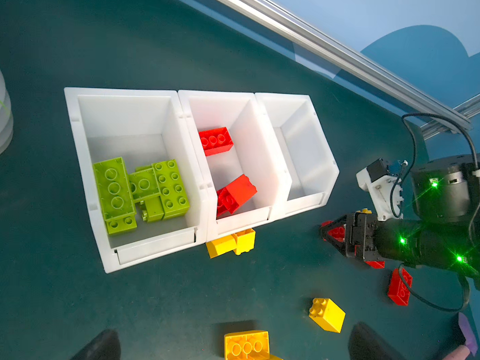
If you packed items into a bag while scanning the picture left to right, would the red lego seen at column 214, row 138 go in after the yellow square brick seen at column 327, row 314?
No
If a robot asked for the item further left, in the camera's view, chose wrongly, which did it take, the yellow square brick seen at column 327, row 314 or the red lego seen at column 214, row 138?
The yellow square brick
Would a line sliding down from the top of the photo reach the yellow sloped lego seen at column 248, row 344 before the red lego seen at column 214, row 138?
No
